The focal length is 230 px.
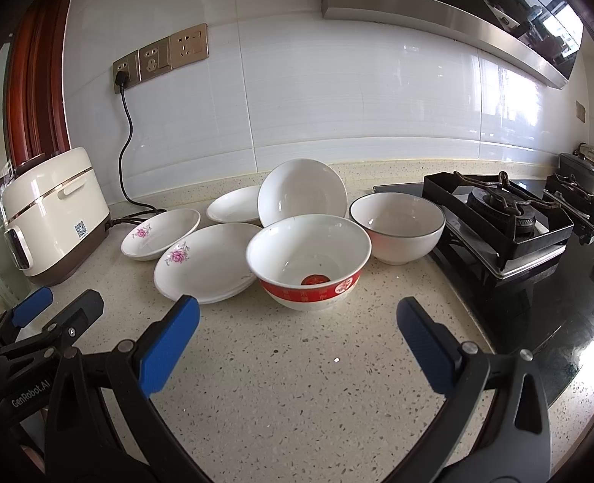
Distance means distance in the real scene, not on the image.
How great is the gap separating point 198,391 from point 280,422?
6.8cm

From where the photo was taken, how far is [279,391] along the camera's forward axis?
0.140 metres

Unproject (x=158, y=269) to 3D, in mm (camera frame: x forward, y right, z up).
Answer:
(242, -165, -35)

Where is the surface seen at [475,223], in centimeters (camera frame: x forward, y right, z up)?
(21.9, 21.5, 2.0)

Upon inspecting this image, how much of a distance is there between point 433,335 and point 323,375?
0.349 feet

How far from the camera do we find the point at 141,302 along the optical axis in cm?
22.9

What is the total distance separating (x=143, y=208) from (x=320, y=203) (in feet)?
1.397

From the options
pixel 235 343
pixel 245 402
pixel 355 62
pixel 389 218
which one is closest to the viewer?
pixel 245 402

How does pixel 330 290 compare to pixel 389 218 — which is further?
pixel 389 218

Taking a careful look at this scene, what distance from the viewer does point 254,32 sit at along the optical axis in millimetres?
305

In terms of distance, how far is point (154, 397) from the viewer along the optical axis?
5.23 inches

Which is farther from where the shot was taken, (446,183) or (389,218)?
(446,183)

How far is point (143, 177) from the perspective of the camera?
0.444m

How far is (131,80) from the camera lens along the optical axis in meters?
0.313

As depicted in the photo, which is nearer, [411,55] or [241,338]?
[241,338]

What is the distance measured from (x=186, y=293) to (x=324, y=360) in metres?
0.167

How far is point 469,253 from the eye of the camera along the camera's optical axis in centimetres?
22.5

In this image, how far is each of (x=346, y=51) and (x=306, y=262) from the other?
0.407 metres

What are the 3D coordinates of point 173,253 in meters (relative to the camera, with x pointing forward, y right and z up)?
(0.276, -0.162, -0.016)

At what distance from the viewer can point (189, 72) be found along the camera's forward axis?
0.336 metres

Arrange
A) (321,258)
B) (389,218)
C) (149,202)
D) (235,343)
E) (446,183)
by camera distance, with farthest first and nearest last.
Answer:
(149,202)
(446,183)
(389,218)
(321,258)
(235,343)

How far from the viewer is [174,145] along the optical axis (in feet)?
1.367

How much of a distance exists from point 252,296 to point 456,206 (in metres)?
0.274
